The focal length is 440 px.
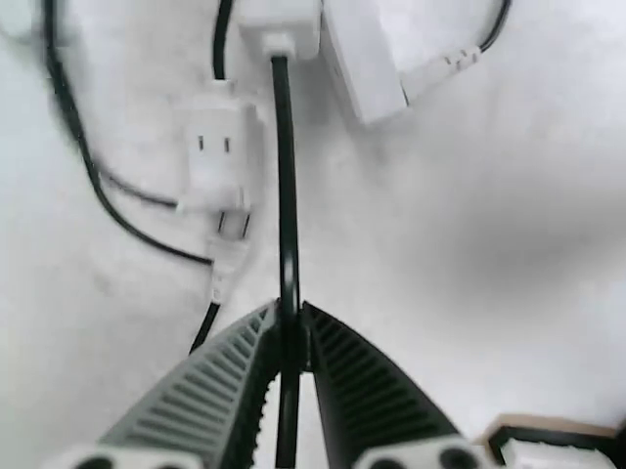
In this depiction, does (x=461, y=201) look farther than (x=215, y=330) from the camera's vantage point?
No

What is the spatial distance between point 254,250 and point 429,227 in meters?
0.089

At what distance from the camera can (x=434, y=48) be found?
19.3 centimetres

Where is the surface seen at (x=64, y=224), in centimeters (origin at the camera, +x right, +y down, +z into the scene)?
(-13.2, -0.6, 23.6)

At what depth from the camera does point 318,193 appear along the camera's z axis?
0.711 feet

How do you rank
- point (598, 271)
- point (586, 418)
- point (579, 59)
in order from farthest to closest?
point (586, 418) → point (598, 271) → point (579, 59)

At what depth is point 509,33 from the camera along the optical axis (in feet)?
0.619

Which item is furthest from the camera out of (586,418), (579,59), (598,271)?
(586,418)

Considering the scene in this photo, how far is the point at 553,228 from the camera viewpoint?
8.29 inches

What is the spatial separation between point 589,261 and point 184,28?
21.9 centimetres

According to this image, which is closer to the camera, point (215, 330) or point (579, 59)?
point (579, 59)

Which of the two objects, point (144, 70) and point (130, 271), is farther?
point (130, 271)

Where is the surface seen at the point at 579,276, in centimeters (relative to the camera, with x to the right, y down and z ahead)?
(13.0, 2.0, 21.6)

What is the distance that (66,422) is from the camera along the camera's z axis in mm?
273

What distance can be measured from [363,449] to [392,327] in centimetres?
15.3

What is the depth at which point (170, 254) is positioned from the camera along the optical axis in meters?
0.234

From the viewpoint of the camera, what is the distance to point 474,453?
0.256ft

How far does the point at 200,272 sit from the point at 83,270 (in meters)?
0.065

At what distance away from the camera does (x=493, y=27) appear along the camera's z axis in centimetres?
18.8

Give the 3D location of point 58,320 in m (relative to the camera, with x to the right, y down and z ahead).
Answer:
(-0.146, 0.049, 0.253)

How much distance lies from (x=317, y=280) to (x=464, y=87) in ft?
0.378

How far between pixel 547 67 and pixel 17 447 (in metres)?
0.372

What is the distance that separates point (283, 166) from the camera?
13.5cm
